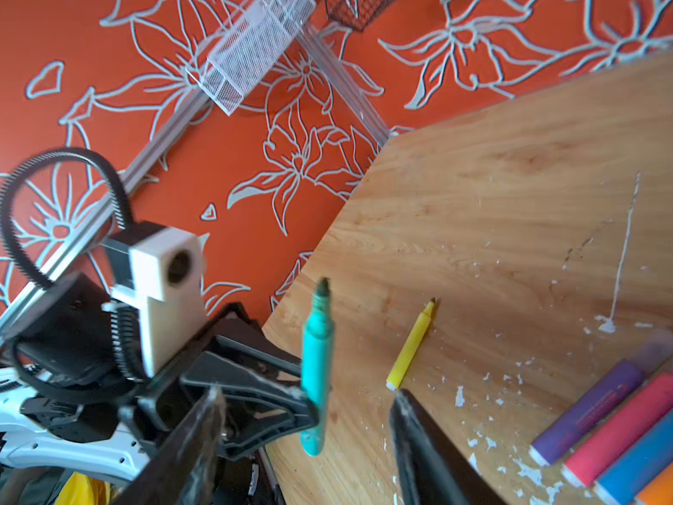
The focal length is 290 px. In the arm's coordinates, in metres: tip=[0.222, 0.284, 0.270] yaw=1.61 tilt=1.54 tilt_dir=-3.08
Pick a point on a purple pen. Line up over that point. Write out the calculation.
Purple pen: at (628, 374)
Spot straight below the gripper: below the image
Error right in the image ~ 0.104 m
Error up in the image ~ 0.081 m
Image right, in the arm's axes = (cos(yaw), sin(yaw)) = (cos(1.61), sin(1.61)) = (-0.039, 0.999)
Image up, in the arm's axes = (-sin(yaw), cos(yaw)) = (-0.999, -0.039)
Move = error right * image right + error up * image up = 0.104 * (-0.039, 0.999) + 0.081 * (-0.999, -0.039) = (-0.085, 0.101) m
New position = tip + move = (0.222, 0.284) + (-0.085, 0.101) = (0.137, 0.385) m
Length of the move = sqrt((-0.085)**2 + 0.101**2) = 0.132 m
Lined up before the move (within 0.02 m)? 0.132 >= 0.02, so no
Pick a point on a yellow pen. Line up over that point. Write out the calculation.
Yellow pen: at (411, 346)
Spot straight below the gripper: below the image
Error right in the image ~ -0.040 m
Error up in the image ~ 0.195 m
Image right, in the arm's axes = (cos(yaw), sin(yaw)) = (cos(1.61), sin(1.61)) = (-0.039, 0.999)
Image up, in the arm's axes = (-sin(yaw), cos(yaw)) = (-0.999, -0.039)
Move = error right * image right + error up * image up = -0.040 * (-0.039, 0.999) + 0.195 * (-0.999, -0.039) = (-0.193, -0.048) m
New position = tip + move = (0.222, 0.284) + (-0.193, -0.048) = (0.029, 0.236) m
Length of the move = sqrt((-0.193)**2 + (-0.048)**2) = 0.199 m
Lined up before the move (within 0.02 m)? 0.199 >= 0.02, so no
